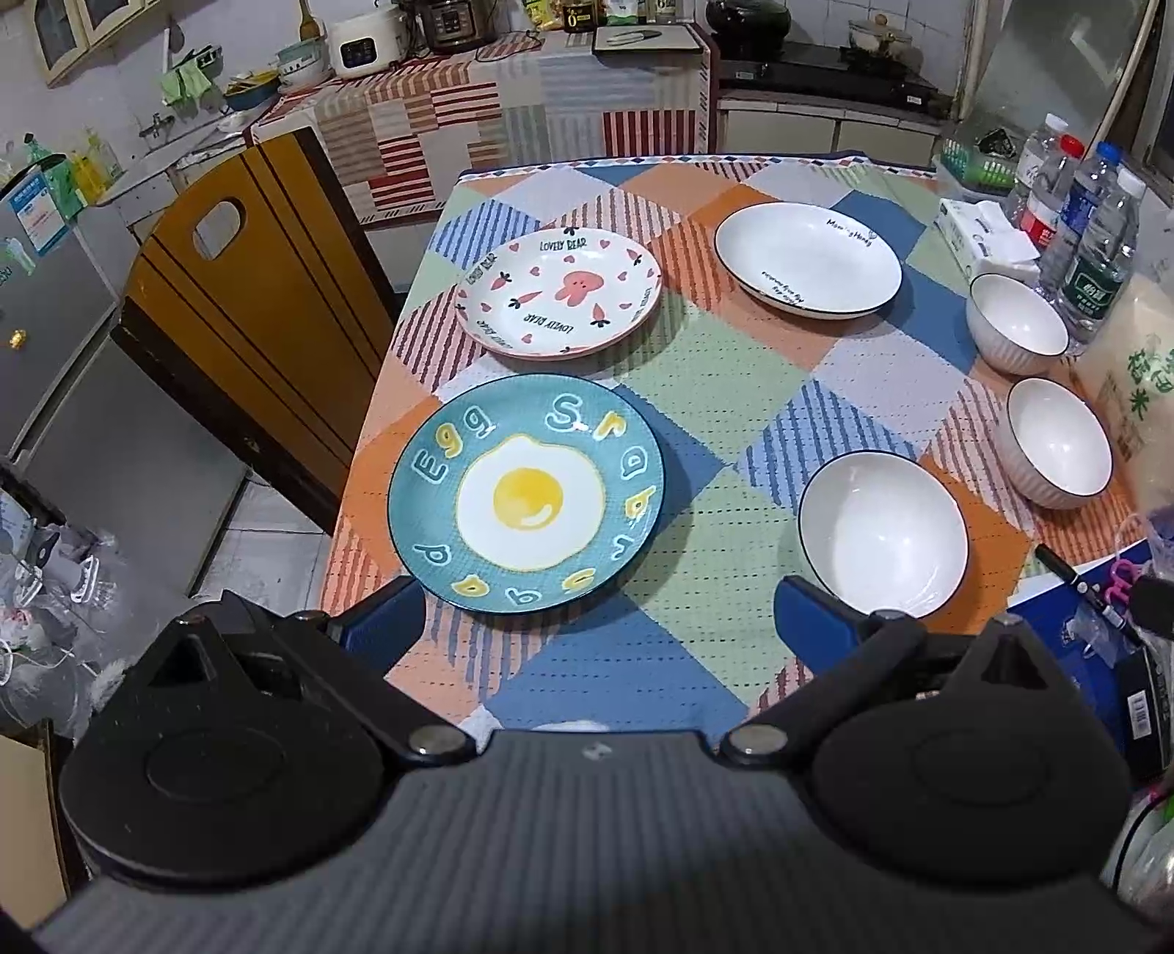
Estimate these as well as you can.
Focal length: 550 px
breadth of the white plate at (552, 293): 20.4 cm
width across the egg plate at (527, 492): 20.5 cm
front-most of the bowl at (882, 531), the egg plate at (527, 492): the bowl
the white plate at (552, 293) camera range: 55.2 cm
